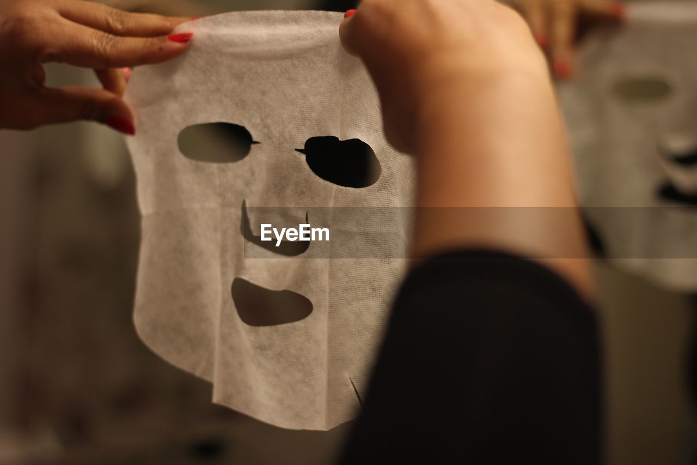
Q1. how long the facial sheet mask at (226, 195) in real life
A1. About 225 mm.

Q2. Tell me how far into the scene the facial sheet mask at (226, 195) sits, measured from the camera.
A2. About 332 mm.

